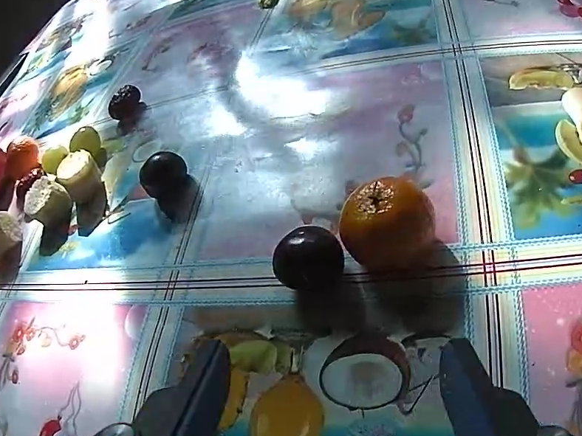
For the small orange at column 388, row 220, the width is 3.6 cm.
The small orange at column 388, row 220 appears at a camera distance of 16.3 cm.
